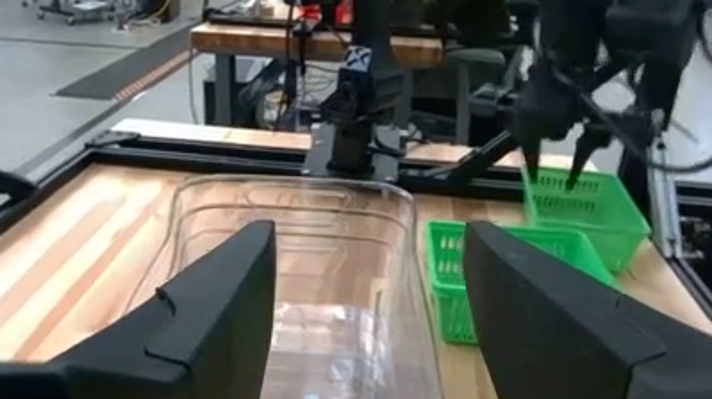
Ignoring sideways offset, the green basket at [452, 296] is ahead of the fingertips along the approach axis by 0.326 meters.
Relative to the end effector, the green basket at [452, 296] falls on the right.
